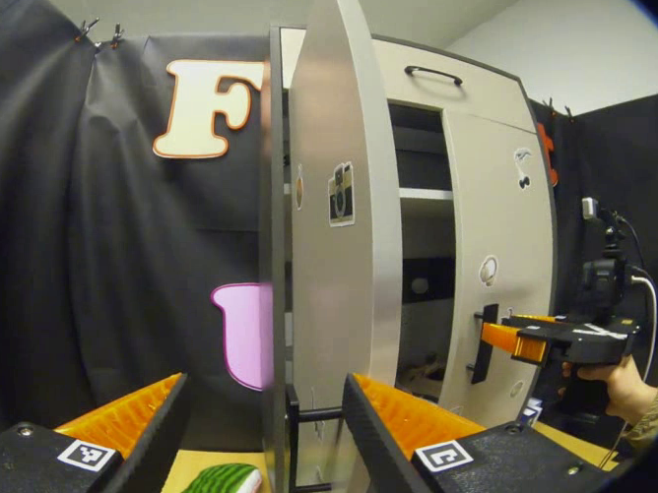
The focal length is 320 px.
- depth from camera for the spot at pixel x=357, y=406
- 11.9 centimetres
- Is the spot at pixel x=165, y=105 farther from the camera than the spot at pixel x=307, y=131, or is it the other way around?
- The spot at pixel x=165, y=105
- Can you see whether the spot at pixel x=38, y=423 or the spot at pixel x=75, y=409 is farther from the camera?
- The spot at pixel x=75, y=409
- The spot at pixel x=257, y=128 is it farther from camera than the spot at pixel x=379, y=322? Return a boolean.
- True
